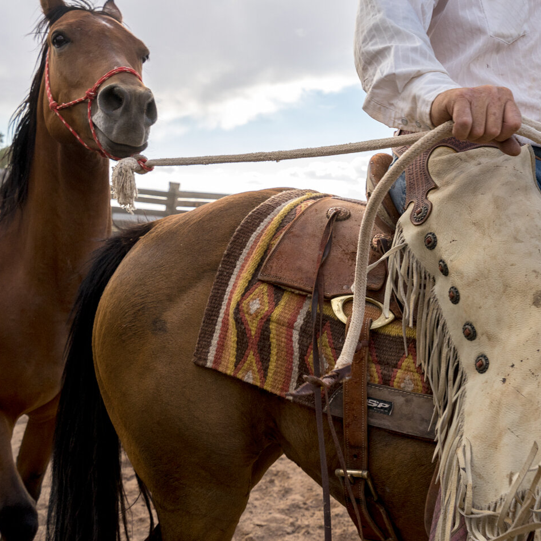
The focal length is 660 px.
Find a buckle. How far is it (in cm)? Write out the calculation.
Position in the image: (375, 302)
Edges: (332, 303), (393, 317)
Size in pixels = √((393 − 332)² + (317 − 303)²) = 63 px
Real size ≈ 9.6 cm
Distance from the camera = focal length × real size / size in pixels = 660 × 9.6 / 63 = 100.6 cm
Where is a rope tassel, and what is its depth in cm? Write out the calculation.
Position in the image: (127, 182)
Edges: (122, 207), (132, 157)
Size in pixels = √((132 − 122)² + (207 − 157)²) = 51 px
Real size ≈ 11.2 cm
Distance from the camera = focal length × real size / size in pixels = 660 × 11.2 / 51 = 144.9 cm
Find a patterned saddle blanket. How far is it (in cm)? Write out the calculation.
Position in the image: (282, 317)
Edges: (224, 253), (432, 435)
Size in pixels = √((432 − 224)² + (435 − 253)²) = 276 px
Real size ≈ 45.0 cm
Distance from the camera = focal length × real size / size in pixels = 660 × 45.0 / 276 = 107.6 cm
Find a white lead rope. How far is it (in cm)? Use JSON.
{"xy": [363, 146], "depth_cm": 94.7}
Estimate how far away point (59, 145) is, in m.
1.656
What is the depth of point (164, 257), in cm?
118.7
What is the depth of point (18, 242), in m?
1.676
